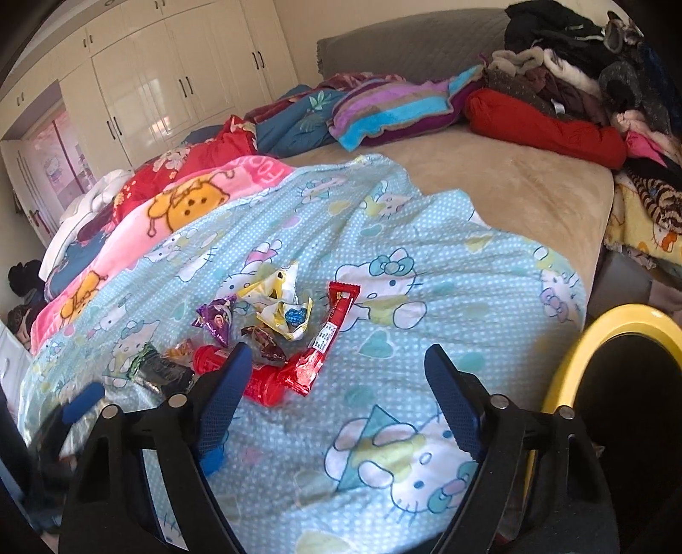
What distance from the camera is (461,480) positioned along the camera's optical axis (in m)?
0.125

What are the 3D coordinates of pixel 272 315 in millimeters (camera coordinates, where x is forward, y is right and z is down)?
(214, -56, 30)

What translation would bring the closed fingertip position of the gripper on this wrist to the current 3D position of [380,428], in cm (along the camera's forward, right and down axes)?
(2.6, 2.7, 6.5)

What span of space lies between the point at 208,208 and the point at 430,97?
0.662m

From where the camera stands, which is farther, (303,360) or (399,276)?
(399,276)

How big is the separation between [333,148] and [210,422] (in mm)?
769

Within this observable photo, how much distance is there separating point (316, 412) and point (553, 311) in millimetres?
229

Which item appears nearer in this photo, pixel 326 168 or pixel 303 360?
pixel 303 360

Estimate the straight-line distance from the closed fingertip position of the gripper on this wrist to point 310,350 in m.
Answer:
0.071

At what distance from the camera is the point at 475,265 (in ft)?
0.764

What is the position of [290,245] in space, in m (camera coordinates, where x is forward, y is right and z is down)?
(0.338, -0.063, -0.045)

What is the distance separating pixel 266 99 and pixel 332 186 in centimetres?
262.1

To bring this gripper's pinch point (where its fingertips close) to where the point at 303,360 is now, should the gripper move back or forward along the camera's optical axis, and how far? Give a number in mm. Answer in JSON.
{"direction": "forward", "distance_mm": 61}

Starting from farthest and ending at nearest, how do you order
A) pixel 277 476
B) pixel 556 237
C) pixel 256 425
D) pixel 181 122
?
pixel 181 122 → pixel 556 237 → pixel 256 425 → pixel 277 476

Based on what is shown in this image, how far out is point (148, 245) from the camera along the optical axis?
467 mm

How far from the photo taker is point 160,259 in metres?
0.437

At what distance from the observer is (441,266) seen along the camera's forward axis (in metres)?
0.248

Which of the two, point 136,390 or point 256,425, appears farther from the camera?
point 136,390

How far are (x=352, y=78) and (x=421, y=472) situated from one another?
147.5 centimetres

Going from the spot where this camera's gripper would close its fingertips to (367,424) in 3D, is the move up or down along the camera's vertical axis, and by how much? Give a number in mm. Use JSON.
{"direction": "down", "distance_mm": 63}

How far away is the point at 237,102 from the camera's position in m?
2.066

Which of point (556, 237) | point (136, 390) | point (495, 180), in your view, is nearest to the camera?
point (136, 390)

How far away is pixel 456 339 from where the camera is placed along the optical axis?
0.193 metres

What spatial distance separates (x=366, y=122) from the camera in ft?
1.843

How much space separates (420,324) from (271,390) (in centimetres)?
13.2

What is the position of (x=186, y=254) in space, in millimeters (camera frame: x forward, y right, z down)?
(416, -277, -47)

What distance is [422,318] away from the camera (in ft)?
0.714
